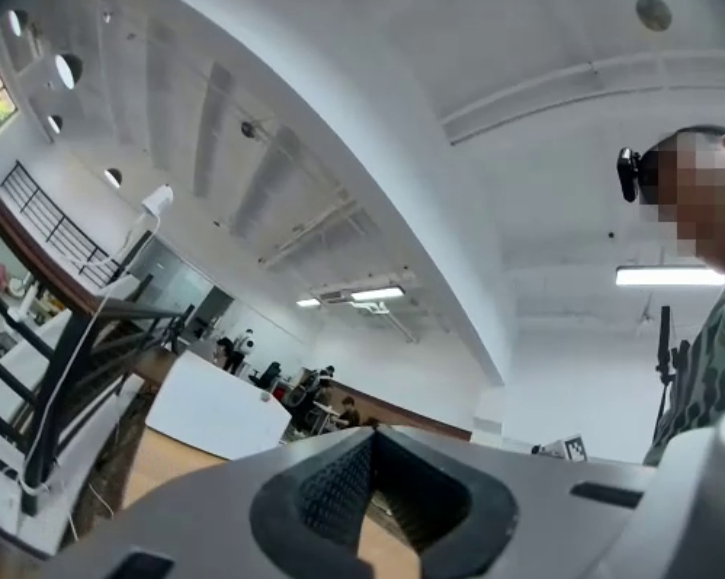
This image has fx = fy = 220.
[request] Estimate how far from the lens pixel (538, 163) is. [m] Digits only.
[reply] 1.562
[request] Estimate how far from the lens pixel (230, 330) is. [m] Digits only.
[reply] 5.784
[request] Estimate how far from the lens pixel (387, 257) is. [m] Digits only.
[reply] 3.656
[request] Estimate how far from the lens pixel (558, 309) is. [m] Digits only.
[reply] 2.423
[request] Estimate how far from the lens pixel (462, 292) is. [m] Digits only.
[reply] 1.667
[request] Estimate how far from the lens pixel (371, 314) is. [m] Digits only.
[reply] 5.123
